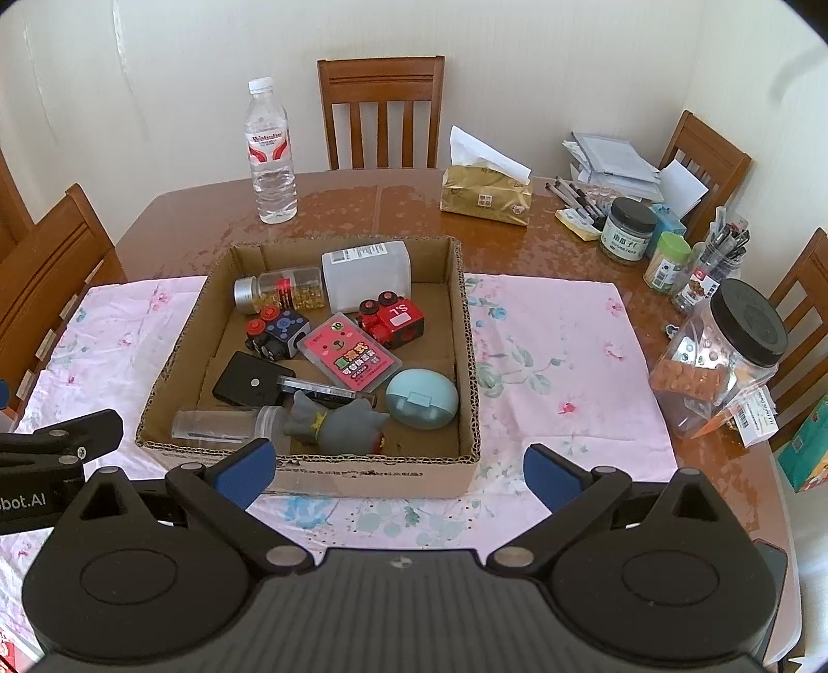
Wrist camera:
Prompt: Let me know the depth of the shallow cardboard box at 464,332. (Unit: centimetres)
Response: 30.9 centimetres

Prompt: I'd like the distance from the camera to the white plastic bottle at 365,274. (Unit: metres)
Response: 0.360 metres

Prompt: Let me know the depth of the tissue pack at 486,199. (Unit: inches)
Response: 20.0 inches

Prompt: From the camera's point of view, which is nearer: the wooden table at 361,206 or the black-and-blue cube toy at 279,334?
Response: the black-and-blue cube toy

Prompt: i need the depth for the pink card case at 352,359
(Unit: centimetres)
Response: 33.5 centimetres

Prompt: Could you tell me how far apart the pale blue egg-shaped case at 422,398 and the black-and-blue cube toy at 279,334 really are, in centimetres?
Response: 14.4 centimetres

